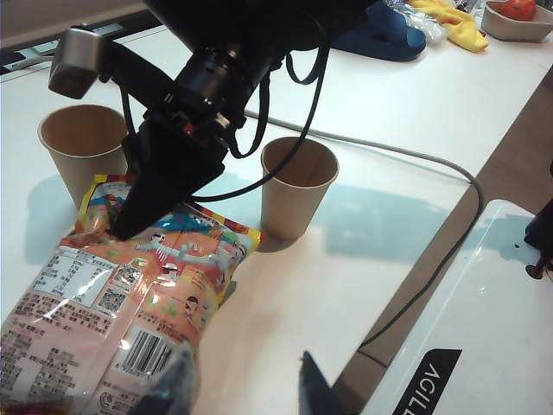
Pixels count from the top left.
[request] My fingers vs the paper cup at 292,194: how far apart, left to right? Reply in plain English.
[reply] The lateral offset of the paper cup at 292,194 from the gripper fingertips is 15 mm right.
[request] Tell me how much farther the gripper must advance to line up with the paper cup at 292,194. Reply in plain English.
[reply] Depth-wise, along the approach, the paper cup at 292,194 lies in front of the fingers by 255 mm.
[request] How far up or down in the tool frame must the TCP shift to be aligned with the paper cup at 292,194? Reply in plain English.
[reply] The gripper's vertical error to the paper cup at 292,194, expressed in its own frame, is 83 mm down.
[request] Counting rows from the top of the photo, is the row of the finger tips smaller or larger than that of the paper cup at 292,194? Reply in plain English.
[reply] The row number is larger for the finger tips.
